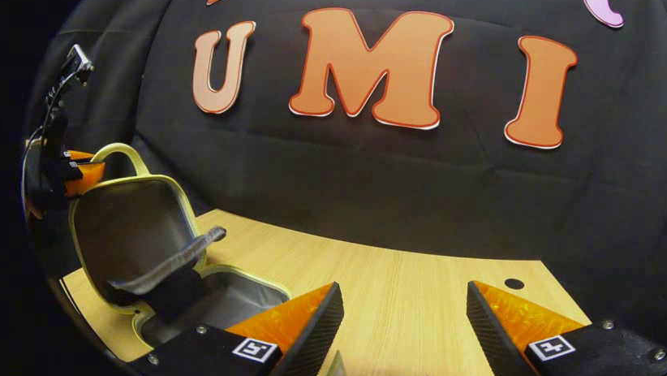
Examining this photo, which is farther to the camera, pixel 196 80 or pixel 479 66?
pixel 196 80

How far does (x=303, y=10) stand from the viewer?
0.545m

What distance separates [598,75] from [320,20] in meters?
0.746

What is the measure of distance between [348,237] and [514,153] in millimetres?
520

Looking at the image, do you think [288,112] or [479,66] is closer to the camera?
[479,66]

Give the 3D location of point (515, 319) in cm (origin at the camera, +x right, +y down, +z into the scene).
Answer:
(7.6, 7.2, 8.2)

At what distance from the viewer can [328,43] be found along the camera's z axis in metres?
0.548

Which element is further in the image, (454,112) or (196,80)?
(196,80)

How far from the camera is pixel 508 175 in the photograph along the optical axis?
518mm

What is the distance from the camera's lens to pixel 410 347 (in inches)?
14.53

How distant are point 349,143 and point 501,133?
0.366 m

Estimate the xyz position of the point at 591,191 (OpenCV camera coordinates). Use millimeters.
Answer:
(677, 26, 436)

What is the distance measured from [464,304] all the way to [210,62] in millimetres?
1024

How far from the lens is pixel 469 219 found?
1.962 feet

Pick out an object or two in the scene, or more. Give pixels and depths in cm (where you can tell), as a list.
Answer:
- wooden table (366, 270): 62.1 cm
- small pale-yellow suitcase (122, 230)

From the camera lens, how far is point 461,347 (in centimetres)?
34.7

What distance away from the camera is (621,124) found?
1.099ft

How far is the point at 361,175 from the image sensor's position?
0.644 meters
